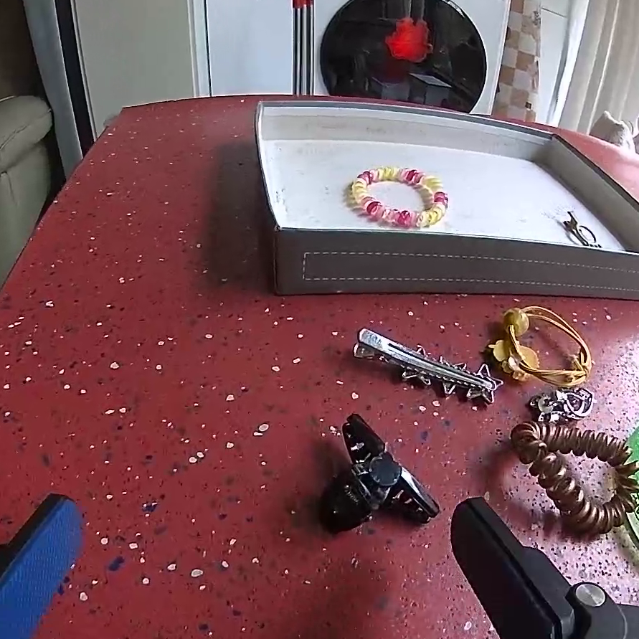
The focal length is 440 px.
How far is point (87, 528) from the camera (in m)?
0.139
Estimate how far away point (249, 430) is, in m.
0.163
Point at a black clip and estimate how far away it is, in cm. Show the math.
Pixel: (376, 484)
Edges: (326, 526), (397, 462)
Apparent span = sqrt((397 - 326)**2 + (526 - 462)**2) = 96 px
True span ~ 3.0 cm
Depth = focal length * true span / apparent span = 440 * 3.0 / 96 = 13.8 cm
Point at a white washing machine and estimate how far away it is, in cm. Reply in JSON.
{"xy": [412, 11], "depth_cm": 86.3}
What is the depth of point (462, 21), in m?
0.861
